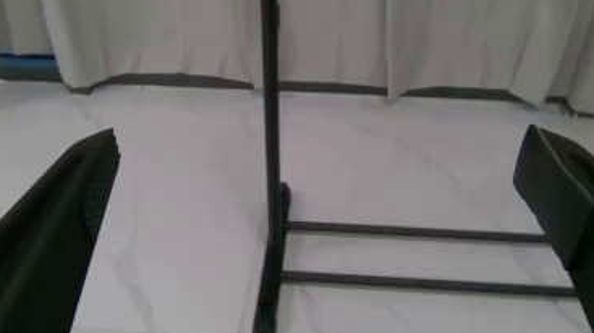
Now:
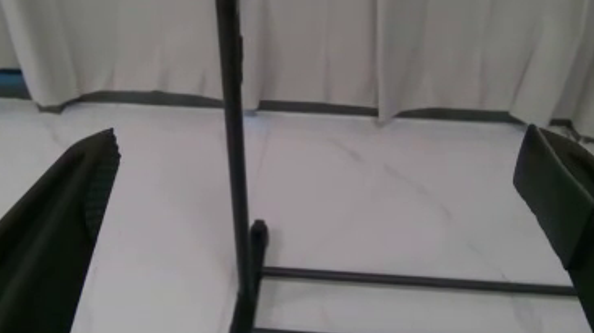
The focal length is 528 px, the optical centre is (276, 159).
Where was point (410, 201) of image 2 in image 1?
[418, 168]
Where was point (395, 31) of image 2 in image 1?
[403, 16]
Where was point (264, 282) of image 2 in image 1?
[290, 233]
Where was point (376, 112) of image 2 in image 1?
[385, 91]
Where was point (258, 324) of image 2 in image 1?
[286, 267]
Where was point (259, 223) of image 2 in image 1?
[284, 186]
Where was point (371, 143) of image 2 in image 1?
[381, 119]
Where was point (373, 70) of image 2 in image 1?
[381, 52]
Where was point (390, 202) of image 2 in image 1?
[400, 169]
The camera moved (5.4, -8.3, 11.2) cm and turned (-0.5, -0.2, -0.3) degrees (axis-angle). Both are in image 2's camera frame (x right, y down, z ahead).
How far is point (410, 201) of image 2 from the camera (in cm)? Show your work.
Same point in image 1: (418, 168)
Lens distortion: small
Without the rotation = (418, 168) rotated by (0.5, 0.2, 0.3) degrees = (420, 164)
Disparity in y = 164 - 201 = -37 px
Pixels from centre = 164 - 159 = 5 px
Depth = (focal length · move down - pixels from centre · move ahead) / disparity = (528 · (-8.3) - 5 · 11.2) / (-37) = (-4382.4 - 56) / (-37) = -4438.4 / (-37) = 120.0 cm
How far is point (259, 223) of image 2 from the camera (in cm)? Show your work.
Same point in image 1: (284, 186)
Lens distortion: small
Without the rotation = (284, 186) rotated by (0.5, 0.2, 0.3) degrees = (286, 181)
Disparity in y = 181 - 223 = -42 px
Pixels from centre = 181 - 159 = 22 px
Depth = (focal length · move down - pixels from centre · move ahead) / disparity = (528 · (-8.3) - 22 · 11.2) / (-42) = (-4382.4 - 246.4) / (-42) = -4628.8 / (-42) = 110.2 cm
